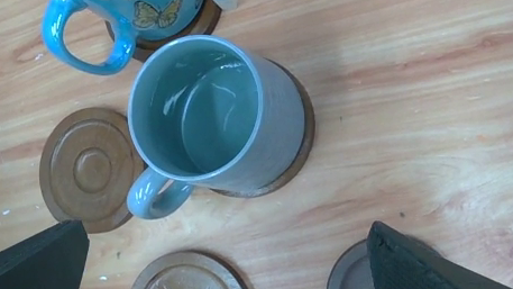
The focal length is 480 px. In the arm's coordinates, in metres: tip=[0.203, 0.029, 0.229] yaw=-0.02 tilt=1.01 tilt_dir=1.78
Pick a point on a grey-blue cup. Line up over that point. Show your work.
Grey-blue cup: pixel (216, 110)
Spot straight below the gripper: (335, 221)
Gap right in the picture ≈ -0.088 m
Gap up in the picture ≈ 0.085 m
Picture right, in the arm's axes = (cos(yaw), sin(yaw)) = (cos(-0.02), sin(-0.02)) = (1.000, -0.020)
Picture up, in the arm's axes = (-sin(yaw), cos(yaw)) = (0.020, 1.000)
Move = gap right × picture right + gap up × picture up = -0.088 × (1.000, -0.020) + 0.085 × (0.020, 1.000) = (-0.086, 0.087) m
Target = tip + move = (0.203, 0.029) + (-0.086, 0.087) = (0.117, 0.116) m
Distance to move = √((-0.086)² + 0.087²) = 0.122 m
Lined up already (within 0.02 m)? 0.122 ≥ 0.02, so no
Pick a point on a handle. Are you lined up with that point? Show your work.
Handle: pixel (154, 204)
Spot straight below the gripper: (335, 221)
Gap right in the picture ≈ -0.112 m
Gap up in the picture ≈ 0.012 m
Picture right, in the arm's axes = (cos(yaw), sin(yaw)) = (cos(-0.02), sin(-0.02)) = (1.000, -0.020)
Picture up, in the arm's axes = (-sin(yaw), cos(yaw)) = (0.020, 1.000)
Move = gap right × picture right + gap up × picture up = -0.112 × (1.000, -0.020) + 0.012 × (0.020, 1.000) = (-0.112, 0.014) m
Target = tip + move = (0.203, 0.029) + (-0.112, 0.014) = (0.091, 0.043) m
Distance to move = √((-0.112)² + 0.014²) = 0.113 m
Lined up (within 0.02 m)? 0.113 ≥ 0.02, so no
